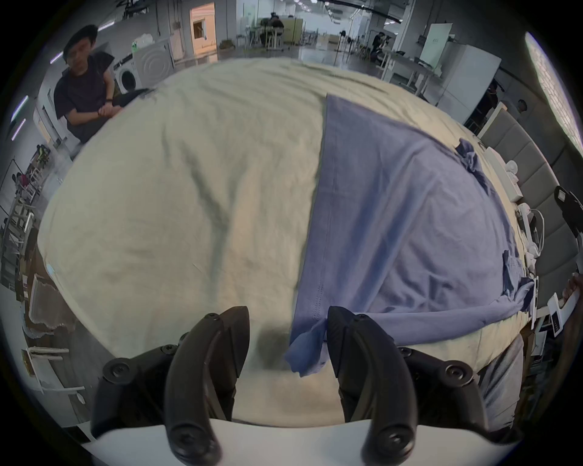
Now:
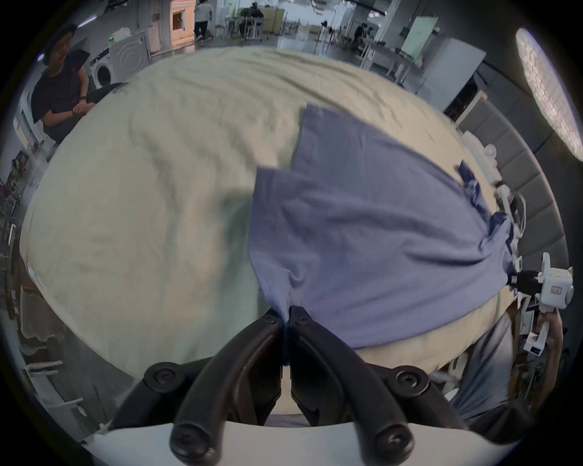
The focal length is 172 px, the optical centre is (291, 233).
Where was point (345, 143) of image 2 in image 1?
[387, 171]
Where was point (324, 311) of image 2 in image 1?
hidden
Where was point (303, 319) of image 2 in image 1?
on the gripper
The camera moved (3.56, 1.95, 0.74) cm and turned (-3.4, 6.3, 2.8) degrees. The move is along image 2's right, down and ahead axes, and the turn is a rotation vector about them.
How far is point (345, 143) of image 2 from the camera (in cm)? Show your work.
Match in image 1: (387, 171)
Lens distortion: too large to triangulate
Estimated depth ~ 23.0 cm
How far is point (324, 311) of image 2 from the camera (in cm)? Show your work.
Match in image 1: hidden, so can't triangulate
Estimated depth ~ 15.5 cm
